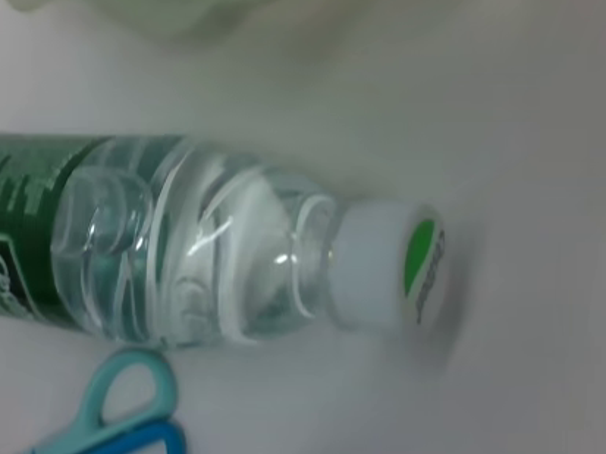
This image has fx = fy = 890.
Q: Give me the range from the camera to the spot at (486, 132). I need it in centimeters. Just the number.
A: 24.6
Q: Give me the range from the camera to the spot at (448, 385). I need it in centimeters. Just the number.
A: 23.0
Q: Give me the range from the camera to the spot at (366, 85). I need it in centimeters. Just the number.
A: 27.1
